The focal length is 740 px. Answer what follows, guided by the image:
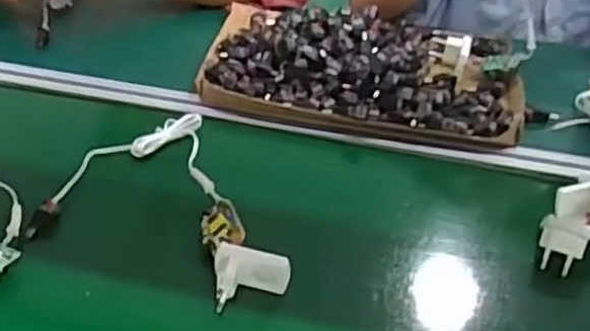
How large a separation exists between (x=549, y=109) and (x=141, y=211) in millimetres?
500

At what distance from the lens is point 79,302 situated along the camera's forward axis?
2.201ft

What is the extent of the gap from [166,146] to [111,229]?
0.349 ft

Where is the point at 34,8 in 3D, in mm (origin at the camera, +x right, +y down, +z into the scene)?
(-372, -225, 1050)

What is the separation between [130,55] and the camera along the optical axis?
111.8 cm

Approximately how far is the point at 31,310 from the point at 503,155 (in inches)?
19.63

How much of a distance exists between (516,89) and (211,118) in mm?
364

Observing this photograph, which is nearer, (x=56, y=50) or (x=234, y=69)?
(x=234, y=69)

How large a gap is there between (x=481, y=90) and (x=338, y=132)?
7.57 inches

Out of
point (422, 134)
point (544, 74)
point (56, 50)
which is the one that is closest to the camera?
point (422, 134)

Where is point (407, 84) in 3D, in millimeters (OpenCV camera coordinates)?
(123, -89, 827)

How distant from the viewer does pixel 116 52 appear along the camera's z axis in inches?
43.76

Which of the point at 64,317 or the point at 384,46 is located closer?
the point at 64,317

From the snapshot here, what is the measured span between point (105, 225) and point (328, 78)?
0.298 metres

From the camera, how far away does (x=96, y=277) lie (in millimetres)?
683

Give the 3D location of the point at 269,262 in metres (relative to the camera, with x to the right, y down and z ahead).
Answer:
(-0.021, 0.077, 0.587)

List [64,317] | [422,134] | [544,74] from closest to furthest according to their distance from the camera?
[64,317]
[422,134]
[544,74]

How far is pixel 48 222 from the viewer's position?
0.650m

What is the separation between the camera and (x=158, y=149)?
75.3 centimetres

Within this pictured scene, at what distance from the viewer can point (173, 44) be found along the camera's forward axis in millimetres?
1122

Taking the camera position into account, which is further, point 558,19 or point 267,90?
point 558,19

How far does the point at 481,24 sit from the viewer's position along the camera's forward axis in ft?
3.764

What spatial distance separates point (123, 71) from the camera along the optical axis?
1.124 metres
